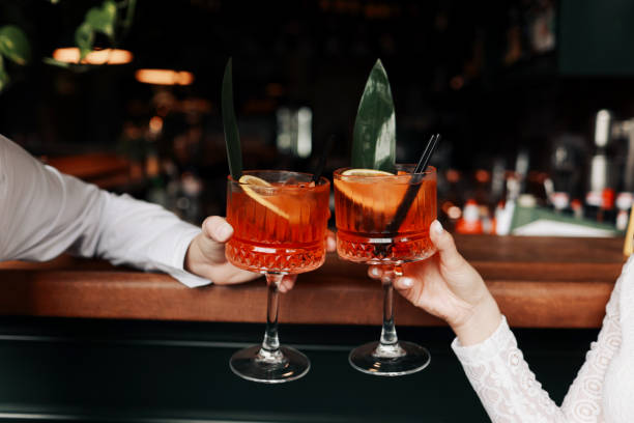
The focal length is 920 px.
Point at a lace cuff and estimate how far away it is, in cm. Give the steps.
Location: (486, 345)
Opposite edges: (458, 358), (512, 334)
Size in the image = √((512 − 458)² + (358 − 334)²) = 59 px
True size ≈ 5.1 cm
Distance = focal length × true size ÷ size in the image = 920 × 5.1 ÷ 59 = 79.5 cm
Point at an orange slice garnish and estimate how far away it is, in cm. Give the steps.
Location: (260, 198)
Opposite edges: (240, 176), (289, 219)
Size in the image = √((289 − 240)² + (219 − 176)²) = 65 px
True size ≈ 5.2 cm
Distance = focal length × true size ÷ size in the image = 920 × 5.2 ÷ 65 = 73.6 cm
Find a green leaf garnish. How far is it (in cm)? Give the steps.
Location: (231, 127)
Opposite edges: (229, 58), (236, 179)
Size in the image = √((236 − 229)² + (179 − 58)²) = 121 px
True size ≈ 9.9 cm
Distance = focal length × true size ÷ size in the image = 920 × 9.9 ÷ 121 = 75.3 cm
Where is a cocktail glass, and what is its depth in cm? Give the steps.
Location: (276, 253)
Opposite edges: (267, 382), (280, 172)
Size in the image = √((280 − 267)² + (382 − 172)²) = 210 px
True size ≈ 17.1 cm
Distance = focal length × true size ÷ size in the image = 920 × 17.1 ÷ 210 = 74.9 cm
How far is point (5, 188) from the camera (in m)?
0.862
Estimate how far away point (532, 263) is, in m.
0.963
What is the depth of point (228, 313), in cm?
89.5
